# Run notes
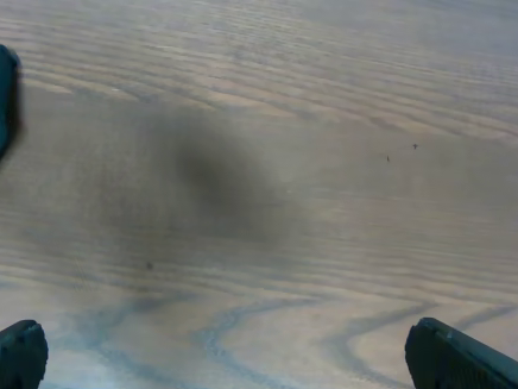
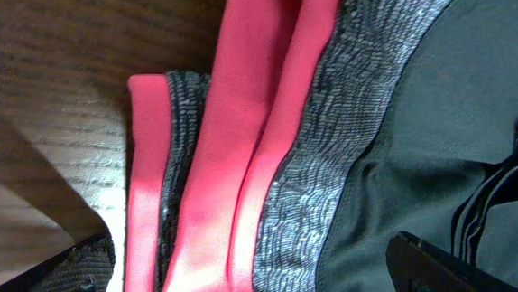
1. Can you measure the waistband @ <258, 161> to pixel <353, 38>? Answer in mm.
approx. 40 mm
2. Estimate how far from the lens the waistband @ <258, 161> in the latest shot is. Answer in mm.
approx. 80 mm
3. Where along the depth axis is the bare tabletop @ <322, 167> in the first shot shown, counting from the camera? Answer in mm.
approx. 384 mm
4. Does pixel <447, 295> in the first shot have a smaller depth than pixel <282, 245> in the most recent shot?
no
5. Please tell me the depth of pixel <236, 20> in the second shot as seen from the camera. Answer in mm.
approx. 68 mm
